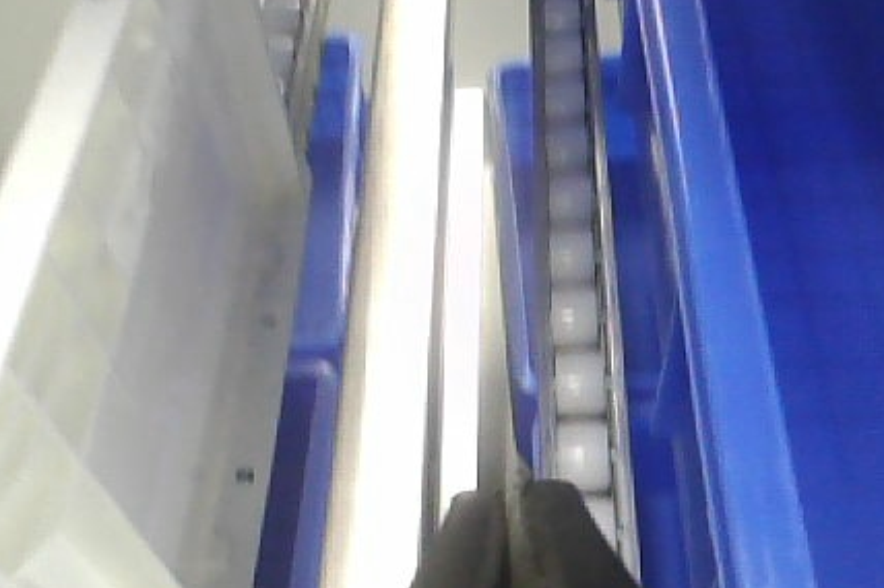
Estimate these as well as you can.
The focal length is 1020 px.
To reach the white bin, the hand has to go left.
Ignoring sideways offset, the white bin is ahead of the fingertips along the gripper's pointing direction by 12.8cm.
